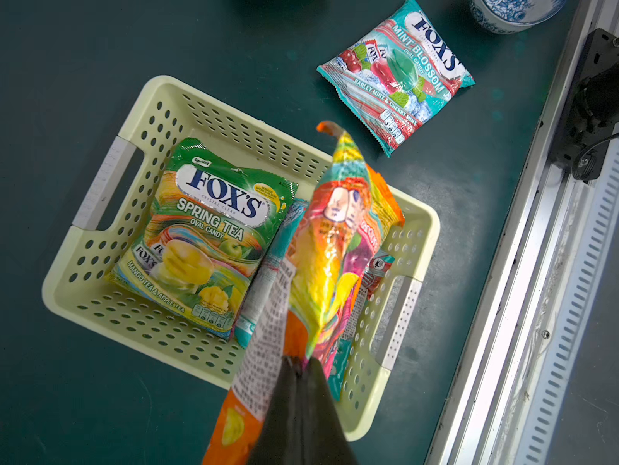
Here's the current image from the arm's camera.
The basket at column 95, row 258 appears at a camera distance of 24 cm.
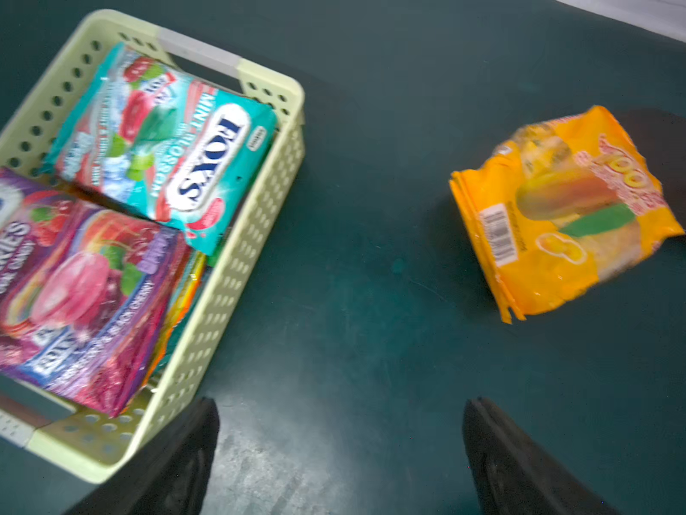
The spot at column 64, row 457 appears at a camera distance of 18 cm.
